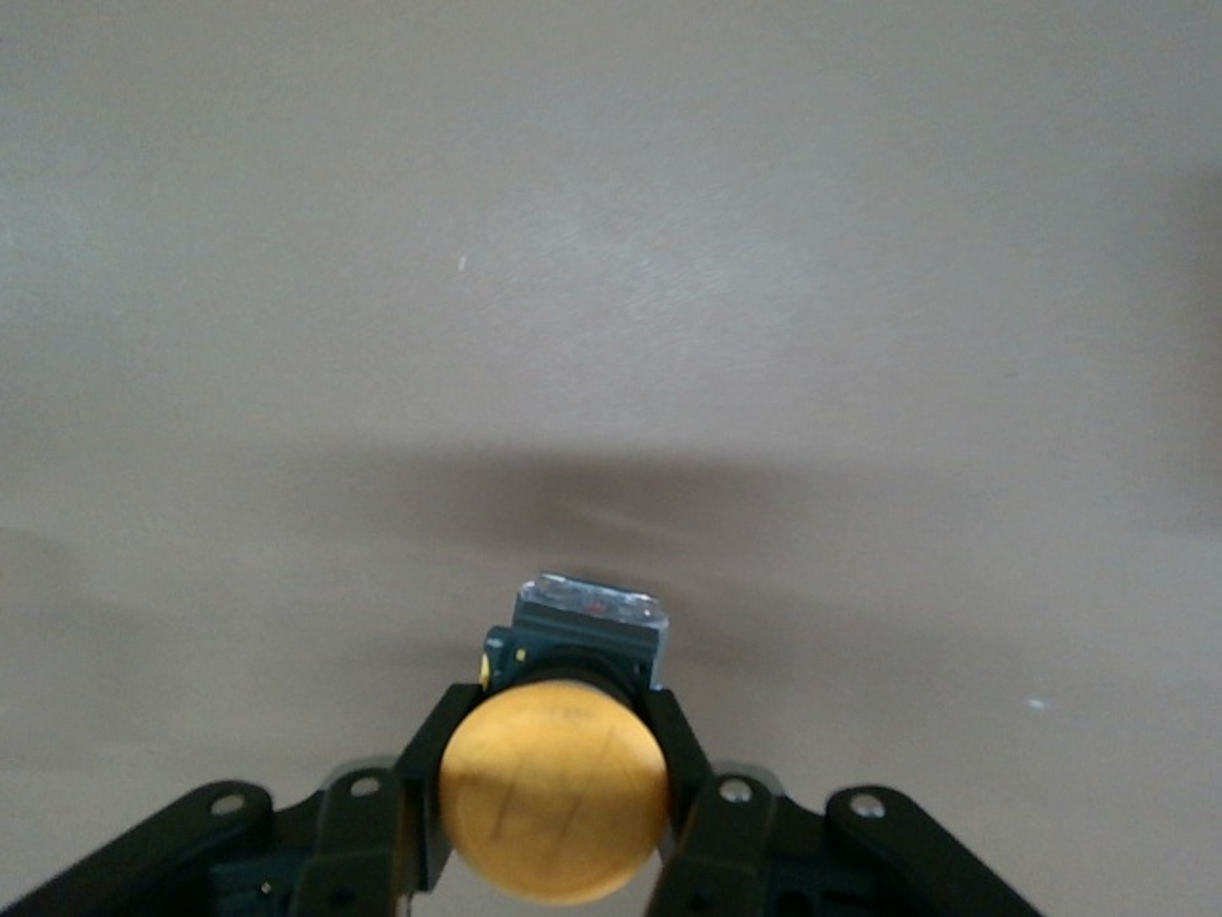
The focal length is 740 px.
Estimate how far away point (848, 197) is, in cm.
22.1
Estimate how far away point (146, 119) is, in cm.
22.1
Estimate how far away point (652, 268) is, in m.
0.224
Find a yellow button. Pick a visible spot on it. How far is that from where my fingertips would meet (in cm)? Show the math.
Where the fingertips would meet: at (567, 730), depth ~ 16.4 cm
Yellow button: at (554, 772), depth ~ 12.0 cm
Ahead = object depth - fingertip depth = 12.0 - 16.4 = -4.4 cm
Right of the fingertips ~ 0.1 cm
Down from the fingertips ~ -0.9 cm
Total distance = sqrt(ahead**2 + right**2 + down**2) = sqrt((-4.4)**2 + 0.1**2 + (-0.9)**2) = 4.5 cm
